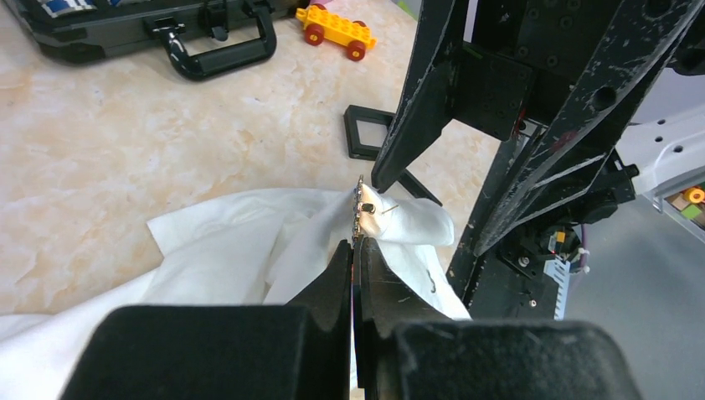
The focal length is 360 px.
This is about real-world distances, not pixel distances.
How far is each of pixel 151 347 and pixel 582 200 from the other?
47.4 cm

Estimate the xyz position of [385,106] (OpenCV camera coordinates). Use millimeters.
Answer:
(48, -133, 518)

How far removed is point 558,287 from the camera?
47.5 cm

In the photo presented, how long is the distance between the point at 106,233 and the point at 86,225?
17 millimetres

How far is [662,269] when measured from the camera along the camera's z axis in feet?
1.94

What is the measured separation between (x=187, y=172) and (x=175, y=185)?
0.02 meters

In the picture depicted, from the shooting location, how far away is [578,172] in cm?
17.9

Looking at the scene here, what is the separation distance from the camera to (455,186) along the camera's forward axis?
0.50m

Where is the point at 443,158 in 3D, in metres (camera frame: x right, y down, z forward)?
(0.130, -0.060, 0.514)

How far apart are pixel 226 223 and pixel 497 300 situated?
12.72 inches

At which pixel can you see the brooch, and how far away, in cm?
(361, 210), 15.3 cm

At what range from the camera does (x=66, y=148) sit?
12.90 inches

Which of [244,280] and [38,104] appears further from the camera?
[38,104]

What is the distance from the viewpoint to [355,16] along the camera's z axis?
1.942 ft

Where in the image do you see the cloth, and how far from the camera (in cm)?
(249, 258), 32.2 cm

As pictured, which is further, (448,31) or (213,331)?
(448,31)

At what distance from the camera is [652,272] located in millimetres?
578

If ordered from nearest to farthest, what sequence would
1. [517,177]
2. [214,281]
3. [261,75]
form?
1. [517,177]
2. [214,281]
3. [261,75]

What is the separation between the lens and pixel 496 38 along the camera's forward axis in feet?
0.62
